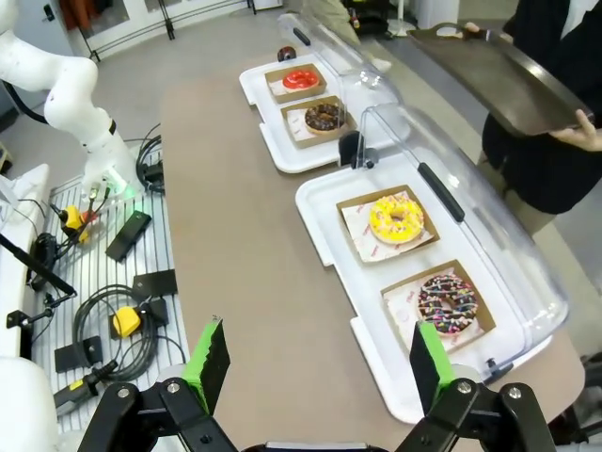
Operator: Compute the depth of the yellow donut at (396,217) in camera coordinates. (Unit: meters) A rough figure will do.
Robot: 0.59 m from the camera.
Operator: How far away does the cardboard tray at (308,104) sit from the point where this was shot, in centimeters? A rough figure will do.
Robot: Roughly 78 cm from the viewpoint.
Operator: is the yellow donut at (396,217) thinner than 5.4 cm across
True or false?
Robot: false
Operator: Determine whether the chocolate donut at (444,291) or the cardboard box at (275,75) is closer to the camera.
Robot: The chocolate donut sits closer.
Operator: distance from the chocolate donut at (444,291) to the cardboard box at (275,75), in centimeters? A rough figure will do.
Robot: Estimated: 72 cm.
